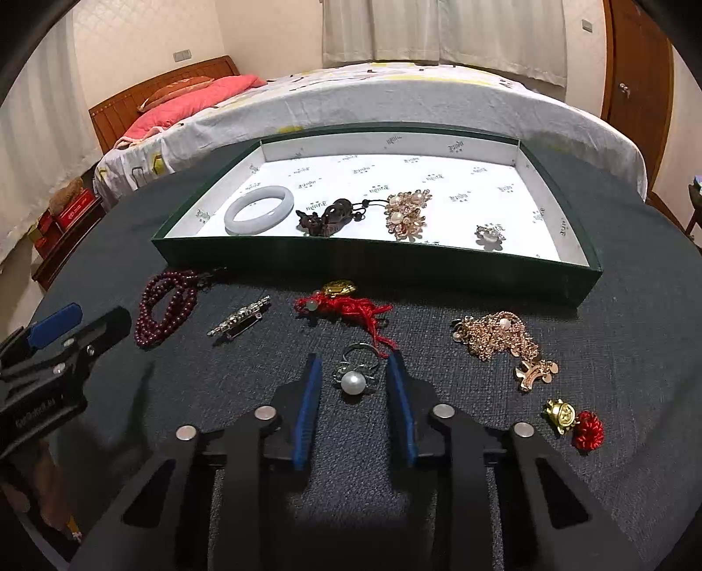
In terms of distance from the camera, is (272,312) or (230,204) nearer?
(272,312)

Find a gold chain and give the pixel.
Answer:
(505, 343)

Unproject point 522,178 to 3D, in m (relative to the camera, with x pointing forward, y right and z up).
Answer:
(0.231, 0.181, 0.126)

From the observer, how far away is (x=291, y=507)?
0.291 ft

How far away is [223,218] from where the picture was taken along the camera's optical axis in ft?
0.80

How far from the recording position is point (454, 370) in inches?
4.83

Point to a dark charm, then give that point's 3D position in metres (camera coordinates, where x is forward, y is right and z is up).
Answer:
[329, 220], at (0.193, -0.019, 0.055)

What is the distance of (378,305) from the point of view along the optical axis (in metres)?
0.15

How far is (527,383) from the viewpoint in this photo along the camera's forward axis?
10.8cm

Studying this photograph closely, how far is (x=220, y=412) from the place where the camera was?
12.1cm

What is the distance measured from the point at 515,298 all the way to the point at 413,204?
9.9cm

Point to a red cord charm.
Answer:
(347, 305)

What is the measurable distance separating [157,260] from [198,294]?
98mm

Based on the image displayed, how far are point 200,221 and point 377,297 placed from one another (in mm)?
203

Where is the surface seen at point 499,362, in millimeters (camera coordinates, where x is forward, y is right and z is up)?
(121, 74, -35)

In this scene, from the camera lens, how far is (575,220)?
0.14 meters

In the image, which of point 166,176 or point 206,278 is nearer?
point 206,278

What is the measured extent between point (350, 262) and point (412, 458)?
109mm

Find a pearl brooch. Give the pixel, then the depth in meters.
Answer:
(406, 213), 0.188 meters

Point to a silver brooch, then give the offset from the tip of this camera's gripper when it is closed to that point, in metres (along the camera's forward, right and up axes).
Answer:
[239, 322], offset (0.023, -0.071, 0.020)

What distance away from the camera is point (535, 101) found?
32.5 centimetres

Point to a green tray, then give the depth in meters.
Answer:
(373, 259), 0.143 meters

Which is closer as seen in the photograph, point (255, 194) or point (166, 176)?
point (255, 194)
